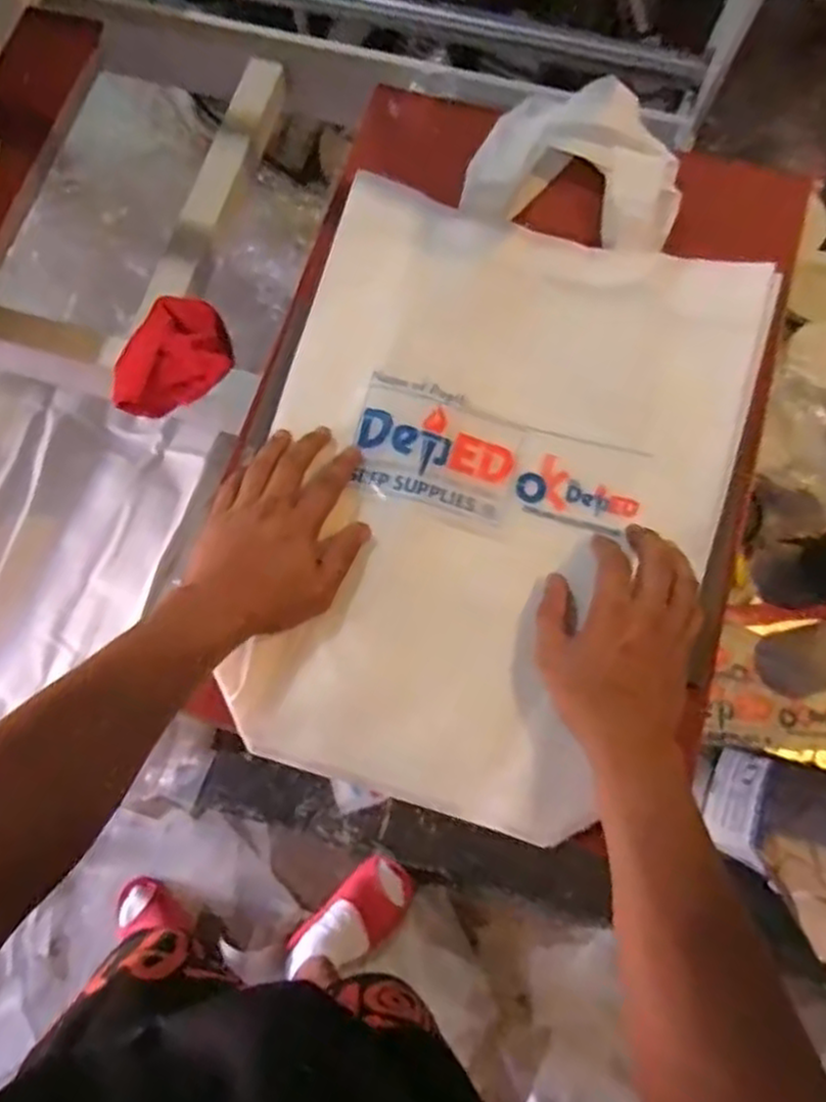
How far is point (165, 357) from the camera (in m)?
0.703
